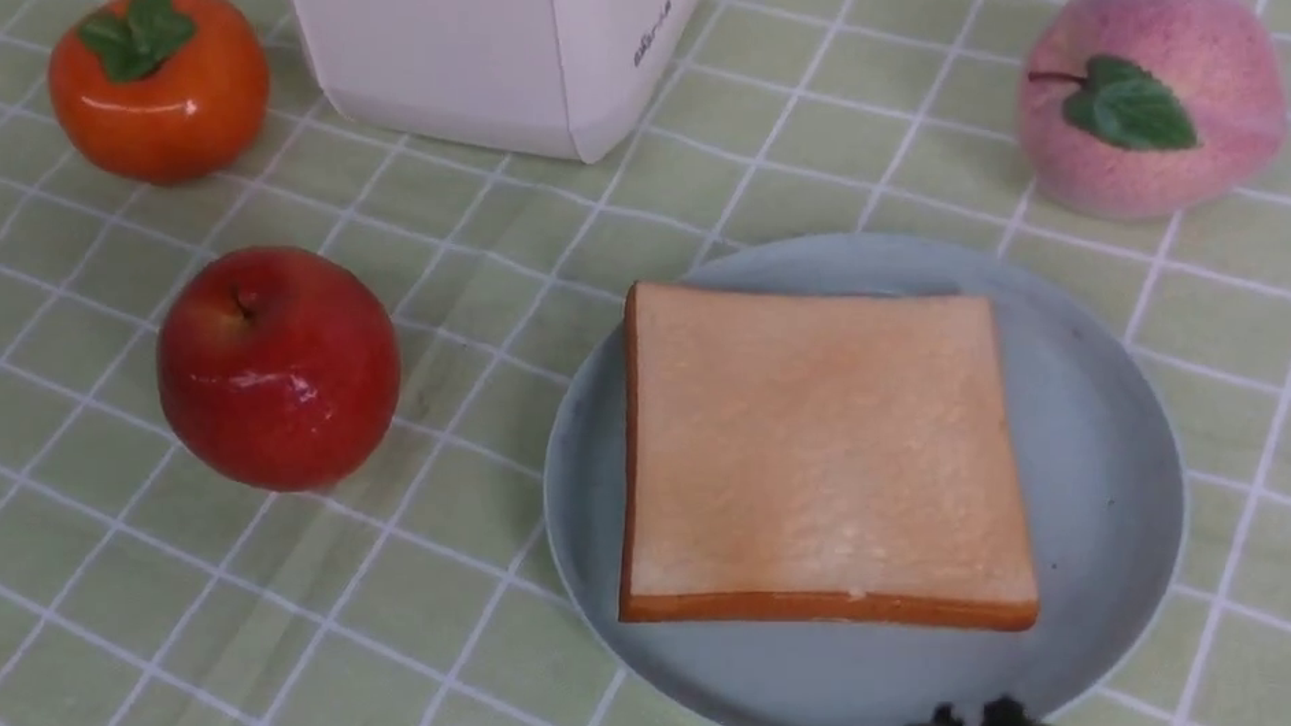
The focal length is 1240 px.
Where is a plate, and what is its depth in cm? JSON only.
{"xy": [814, 686], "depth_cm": 36.4}
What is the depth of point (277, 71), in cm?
56.9
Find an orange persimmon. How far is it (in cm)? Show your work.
Position in the image: (156, 63)
Endpoints: (50, 92), (267, 92)
Size in pixels = 267 - 50 = 217 px
True size: about 8.7 cm
Distance from the camera = focal length * true size / size in pixels = 1240 * 8.7 / 217 = 49.7 cm
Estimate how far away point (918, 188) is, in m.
0.458
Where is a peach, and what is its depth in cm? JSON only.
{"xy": [1149, 86], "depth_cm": 37.6}
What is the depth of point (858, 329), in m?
0.385
